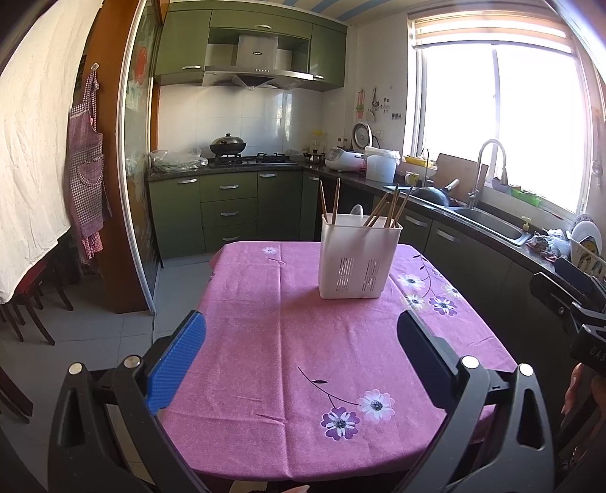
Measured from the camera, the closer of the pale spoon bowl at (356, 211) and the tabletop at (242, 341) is the tabletop.
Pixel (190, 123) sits 179.6 centimeters from the camera.
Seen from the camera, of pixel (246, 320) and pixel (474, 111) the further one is pixel (474, 111).
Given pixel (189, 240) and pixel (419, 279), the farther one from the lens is pixel (189, 240).
